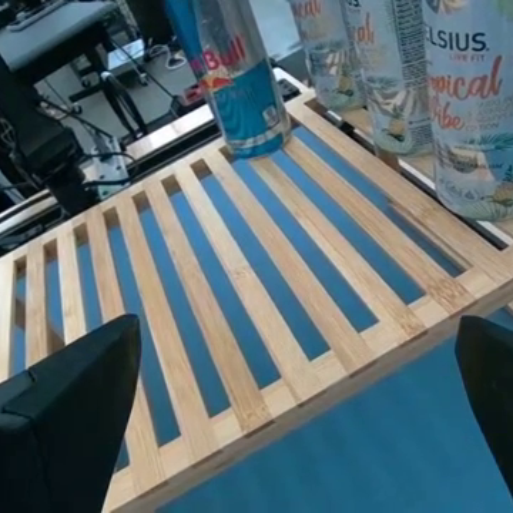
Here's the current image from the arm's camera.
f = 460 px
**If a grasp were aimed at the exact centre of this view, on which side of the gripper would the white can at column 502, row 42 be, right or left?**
right

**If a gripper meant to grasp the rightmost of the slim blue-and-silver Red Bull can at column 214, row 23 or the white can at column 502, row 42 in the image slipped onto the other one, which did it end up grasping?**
the slim blue-and-silver Red Bull can

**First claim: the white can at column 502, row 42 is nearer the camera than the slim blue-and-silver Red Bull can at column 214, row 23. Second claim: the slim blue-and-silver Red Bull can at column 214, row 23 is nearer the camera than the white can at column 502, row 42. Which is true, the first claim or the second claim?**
the first claim

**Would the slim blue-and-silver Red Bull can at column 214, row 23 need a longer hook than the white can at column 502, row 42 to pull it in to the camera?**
yes

